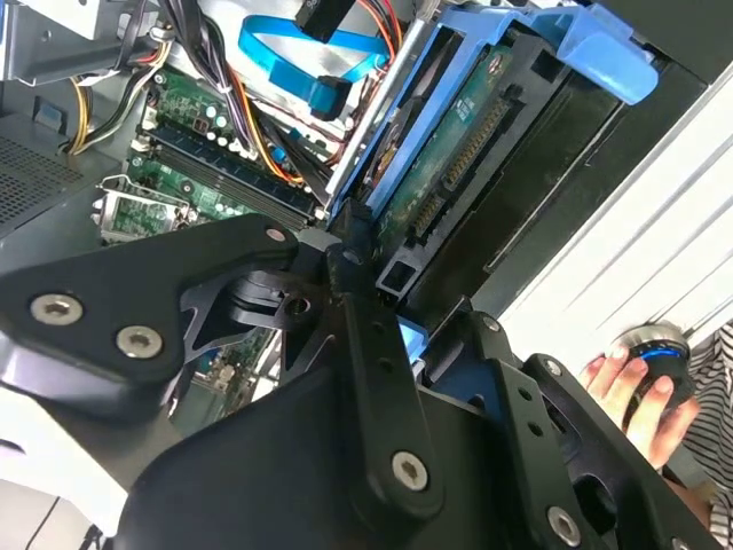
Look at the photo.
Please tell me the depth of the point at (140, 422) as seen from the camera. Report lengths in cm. 6.8 cm
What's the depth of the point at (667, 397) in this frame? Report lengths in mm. 403 mm
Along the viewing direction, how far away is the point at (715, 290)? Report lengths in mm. 403 mm
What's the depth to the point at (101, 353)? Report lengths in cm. 6.4 cm
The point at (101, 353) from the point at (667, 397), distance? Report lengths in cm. 47.0 cm
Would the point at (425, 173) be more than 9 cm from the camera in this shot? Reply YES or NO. YES
